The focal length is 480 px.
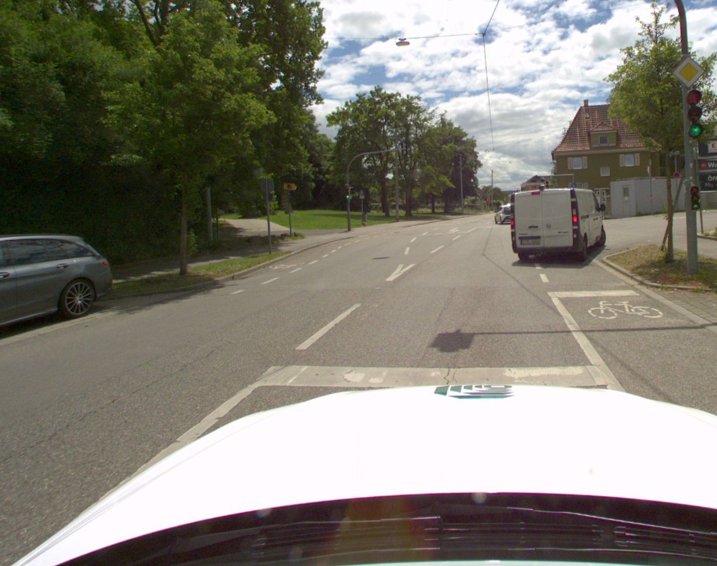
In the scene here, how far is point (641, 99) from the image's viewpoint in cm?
846

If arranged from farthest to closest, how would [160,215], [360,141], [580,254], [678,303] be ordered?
[360,141]
[160,215]
[580,254]
[678,303]

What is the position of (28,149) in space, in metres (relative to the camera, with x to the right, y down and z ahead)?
(-6.73, -2.89, 11.56)

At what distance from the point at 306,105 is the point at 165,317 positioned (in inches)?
880

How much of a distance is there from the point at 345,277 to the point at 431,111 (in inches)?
2297

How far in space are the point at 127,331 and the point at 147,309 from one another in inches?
73.5

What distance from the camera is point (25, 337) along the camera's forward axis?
27.4 feet

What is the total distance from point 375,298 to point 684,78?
663 cm

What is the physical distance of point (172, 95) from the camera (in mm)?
11569

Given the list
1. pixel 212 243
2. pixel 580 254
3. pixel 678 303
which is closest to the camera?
pixel 678 303

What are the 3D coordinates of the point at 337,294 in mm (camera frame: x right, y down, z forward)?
(-282, 184, 9003)

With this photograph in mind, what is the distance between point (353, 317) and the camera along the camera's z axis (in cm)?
708

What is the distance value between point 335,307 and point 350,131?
53634 millimetres

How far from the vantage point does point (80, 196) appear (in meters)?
15.0

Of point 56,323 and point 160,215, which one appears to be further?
point 160,215

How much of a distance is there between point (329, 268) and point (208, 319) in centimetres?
600

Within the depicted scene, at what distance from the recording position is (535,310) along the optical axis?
665 centimetres

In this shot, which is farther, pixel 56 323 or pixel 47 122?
pixel 47 122

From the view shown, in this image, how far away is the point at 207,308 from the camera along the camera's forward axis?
9.00 meters

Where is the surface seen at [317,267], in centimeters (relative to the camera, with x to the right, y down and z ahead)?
(-102, -47, 1430)

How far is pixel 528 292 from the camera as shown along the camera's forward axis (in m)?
8.03

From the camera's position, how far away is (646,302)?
6.57 metres

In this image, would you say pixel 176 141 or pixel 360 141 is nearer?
pixel 176 141
